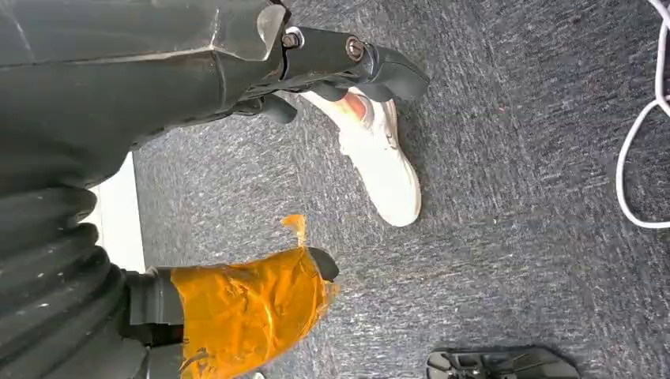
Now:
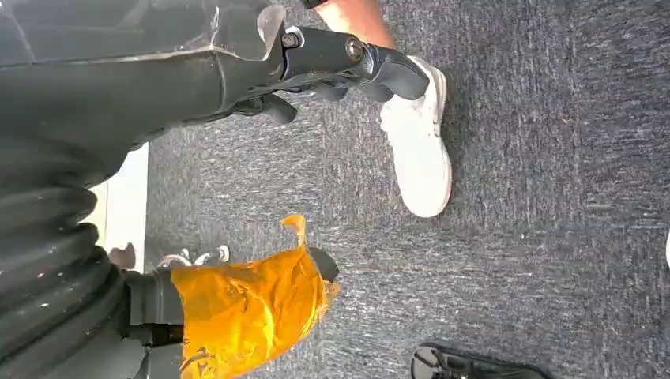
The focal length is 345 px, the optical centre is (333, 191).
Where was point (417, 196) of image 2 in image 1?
[391, 207]
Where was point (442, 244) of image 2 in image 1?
[426, 247]
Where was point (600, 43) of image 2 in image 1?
[511, 38]
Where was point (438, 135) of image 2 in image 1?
[395, 147]
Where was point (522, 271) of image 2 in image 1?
[504, 254]
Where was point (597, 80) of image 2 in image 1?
[517, 68]
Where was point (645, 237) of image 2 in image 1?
[598, 194]
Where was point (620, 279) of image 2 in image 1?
[590, 238]
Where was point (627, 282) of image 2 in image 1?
[597, 239]
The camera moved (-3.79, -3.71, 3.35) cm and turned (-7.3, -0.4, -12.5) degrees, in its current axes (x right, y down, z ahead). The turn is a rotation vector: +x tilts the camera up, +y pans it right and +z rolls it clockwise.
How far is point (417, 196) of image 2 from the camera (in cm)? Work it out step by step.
In image 1: (391, 207)
Lens distortion: small
Without the rotation = (391, 207) rotated by (7.3, 0.4, 12.5) degrees = (393, 176)
Parallax in x = 393 - 417 = -24 px
Pixels from centre = 393 - 333 = 60 px
Depth = (focal length · move right - pixels from centre · move ahead) / parallax = (345 · (-3.79) - 60 · 3.35) / (-24) = (-1307.55 - 201) / (-24) = -1508.55 / (-24) = 62.9 cm
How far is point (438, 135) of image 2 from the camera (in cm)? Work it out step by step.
In image 1: (395, 147)
Lens distortion: small
Without the rotation = (395, 147) rotated by (7.3, 0.4, 12.5) degrees = (412, 117)
Parallax in x = 412 - 438 = -26 px
Pixels from centre = 412 - 333 = 79 px
Depth = (focal length · move right - pixels from centre · move ahead) / parallax = (345 · (-3.79) - 79 · 3.35) / (-26) = (-1307.55 - 264.65) / (-26) = -1572.2 / (-26) = 60.5 cm
